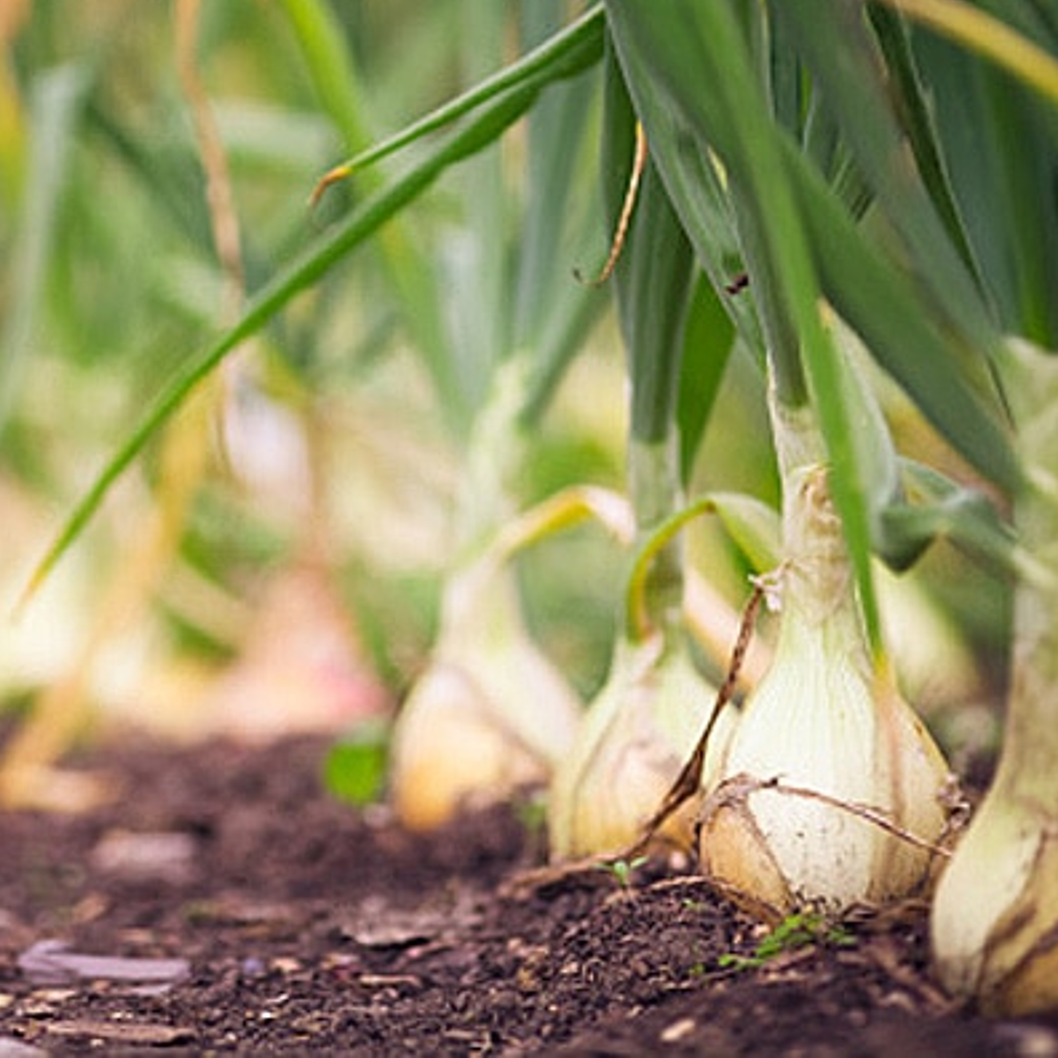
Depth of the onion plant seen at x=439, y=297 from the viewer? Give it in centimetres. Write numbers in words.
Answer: One hundred twenty-nine centimetres.
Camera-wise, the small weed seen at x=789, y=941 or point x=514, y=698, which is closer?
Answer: The small weed seen at x=789, y=941.
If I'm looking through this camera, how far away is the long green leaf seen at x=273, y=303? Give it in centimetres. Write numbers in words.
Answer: Ninety-seven centimetres.
